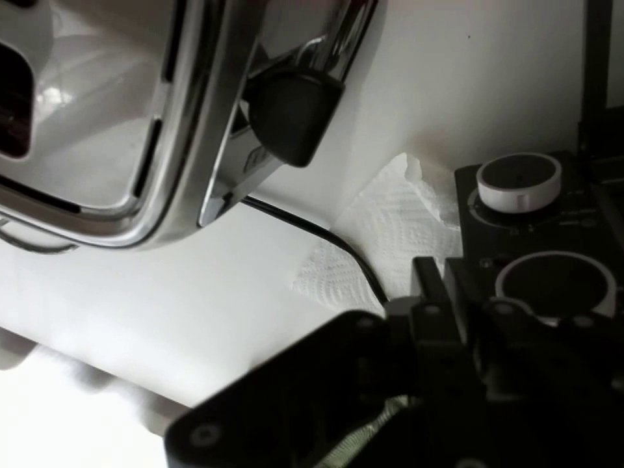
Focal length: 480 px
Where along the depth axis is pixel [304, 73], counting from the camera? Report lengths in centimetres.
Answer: 17.4
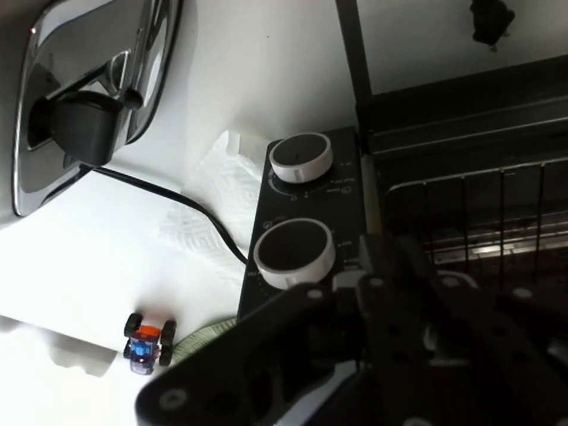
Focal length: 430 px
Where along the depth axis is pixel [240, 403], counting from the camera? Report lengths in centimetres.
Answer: 8.7
